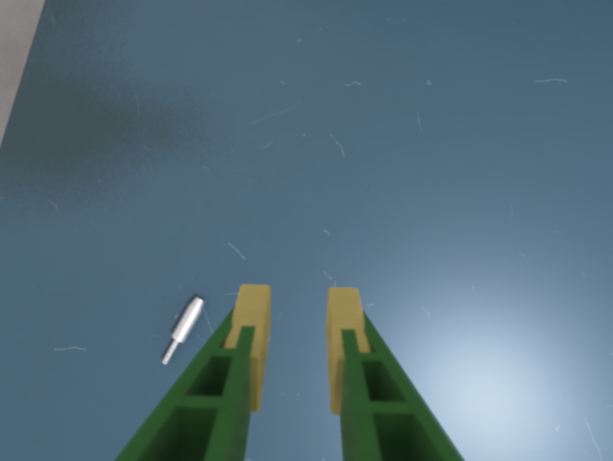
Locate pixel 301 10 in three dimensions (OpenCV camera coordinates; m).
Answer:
(-0.003, -0.145, 0.378)

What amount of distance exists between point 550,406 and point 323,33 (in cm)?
28.0

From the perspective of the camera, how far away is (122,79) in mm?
380

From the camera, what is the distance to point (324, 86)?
37.5 cm

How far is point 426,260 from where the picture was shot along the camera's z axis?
0.369m

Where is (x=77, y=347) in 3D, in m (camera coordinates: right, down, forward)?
(-0.149, 0.076, 0.375)

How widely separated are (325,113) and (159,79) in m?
0.112

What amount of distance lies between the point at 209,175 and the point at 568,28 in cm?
25.2

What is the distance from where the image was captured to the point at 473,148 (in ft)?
1.217

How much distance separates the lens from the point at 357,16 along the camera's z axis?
14.82 inches

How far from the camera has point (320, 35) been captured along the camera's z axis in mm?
377

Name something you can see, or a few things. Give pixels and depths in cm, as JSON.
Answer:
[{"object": "plug", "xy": [185, 325], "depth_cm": 36.3}]

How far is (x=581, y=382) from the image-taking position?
0.364 meters

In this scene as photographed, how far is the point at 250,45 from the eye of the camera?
0.378 meters

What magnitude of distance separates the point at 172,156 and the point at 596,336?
295mm
